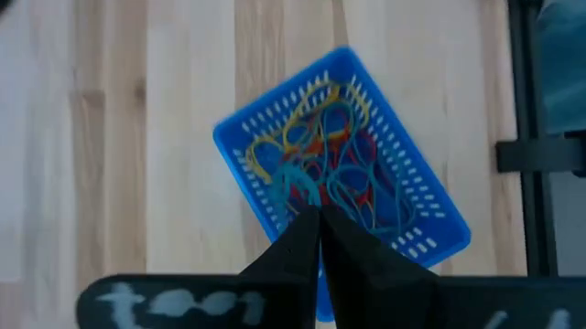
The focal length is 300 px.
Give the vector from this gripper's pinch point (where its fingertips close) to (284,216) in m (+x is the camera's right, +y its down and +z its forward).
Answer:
(-0.019, 0.020, 0.128)

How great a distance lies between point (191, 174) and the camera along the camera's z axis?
0.27 metres

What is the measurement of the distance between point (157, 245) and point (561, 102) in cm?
36.2

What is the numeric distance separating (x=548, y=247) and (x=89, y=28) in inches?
17.89

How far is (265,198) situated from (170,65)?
163 mm

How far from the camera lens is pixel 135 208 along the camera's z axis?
0.27 m

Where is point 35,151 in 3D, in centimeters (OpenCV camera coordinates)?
(-25.8, -1.6, 29.1)

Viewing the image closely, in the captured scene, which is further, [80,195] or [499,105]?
[80,195]

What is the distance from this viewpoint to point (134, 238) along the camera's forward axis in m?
0.27

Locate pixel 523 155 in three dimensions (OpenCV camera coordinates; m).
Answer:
(0.178, -0.009, 0.229)

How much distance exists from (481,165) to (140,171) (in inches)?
11.72

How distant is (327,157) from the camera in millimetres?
243

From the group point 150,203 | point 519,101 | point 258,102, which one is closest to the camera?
point 258,102

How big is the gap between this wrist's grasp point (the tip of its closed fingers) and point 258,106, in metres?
0.12

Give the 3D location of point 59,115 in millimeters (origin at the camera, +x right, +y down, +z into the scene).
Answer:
(-232, -52, 290)

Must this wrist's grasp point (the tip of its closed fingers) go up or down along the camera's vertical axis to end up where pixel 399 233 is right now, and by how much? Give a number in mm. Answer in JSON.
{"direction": "down", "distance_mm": 33}

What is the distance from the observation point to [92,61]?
289 millimetres

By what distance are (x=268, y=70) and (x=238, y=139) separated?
0.08 metres

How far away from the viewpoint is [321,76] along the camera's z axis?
0.21 meters

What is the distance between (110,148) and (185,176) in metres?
0.08

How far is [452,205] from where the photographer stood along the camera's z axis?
0.19m

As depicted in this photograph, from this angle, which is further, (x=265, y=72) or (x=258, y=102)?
(x=265, y=72)

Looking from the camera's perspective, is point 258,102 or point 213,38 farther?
point 213,38

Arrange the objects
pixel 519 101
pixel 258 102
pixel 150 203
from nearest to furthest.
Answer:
pixel 258 102 < pixel 519 101 < pixel 150 203

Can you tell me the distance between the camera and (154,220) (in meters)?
0.27

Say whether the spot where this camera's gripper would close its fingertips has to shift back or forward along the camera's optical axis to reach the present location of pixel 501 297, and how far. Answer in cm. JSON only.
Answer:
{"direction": "back", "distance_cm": 7.4}

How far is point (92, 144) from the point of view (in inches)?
11.17
